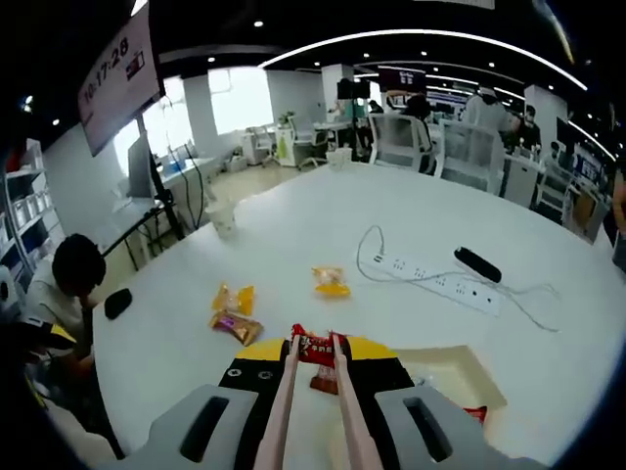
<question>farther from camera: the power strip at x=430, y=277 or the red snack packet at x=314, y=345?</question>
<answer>the power strip</answer>
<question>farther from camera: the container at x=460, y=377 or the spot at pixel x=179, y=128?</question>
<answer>the spot at pixel x=179, y=128</answer>
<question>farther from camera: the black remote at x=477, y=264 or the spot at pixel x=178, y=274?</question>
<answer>the spot at pixel x=178, y=274</answer>
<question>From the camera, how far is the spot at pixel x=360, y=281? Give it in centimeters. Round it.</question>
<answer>35cm</answer>
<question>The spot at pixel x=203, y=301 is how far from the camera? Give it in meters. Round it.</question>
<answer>0.34m</answer>
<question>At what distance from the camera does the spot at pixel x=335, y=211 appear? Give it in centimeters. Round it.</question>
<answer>55cm</answer>
